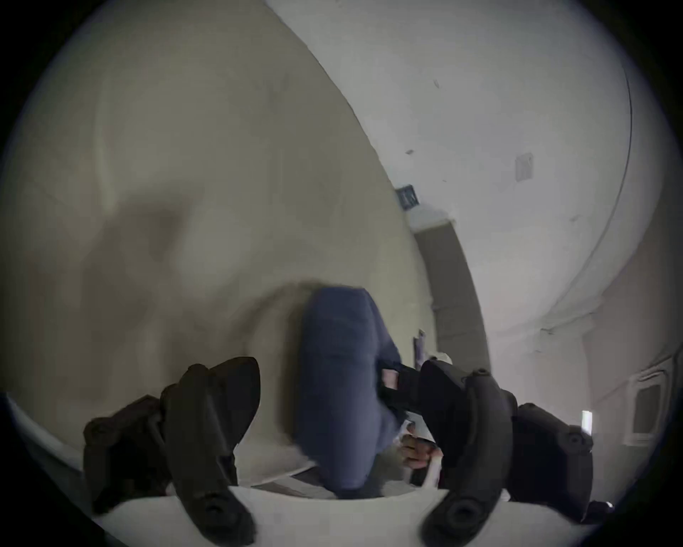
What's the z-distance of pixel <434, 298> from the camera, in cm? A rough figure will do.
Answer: Roughly 105 centimetres from the viewpoint.
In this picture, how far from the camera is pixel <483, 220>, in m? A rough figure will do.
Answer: 1.32 metres, roughly.
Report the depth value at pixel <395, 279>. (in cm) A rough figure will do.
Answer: 50 centimetres or so.
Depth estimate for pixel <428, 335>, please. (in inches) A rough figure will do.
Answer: Depth: 32 inches.
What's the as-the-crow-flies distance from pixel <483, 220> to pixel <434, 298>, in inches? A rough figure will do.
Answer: approx 35 inches
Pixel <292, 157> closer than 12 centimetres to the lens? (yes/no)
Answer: no
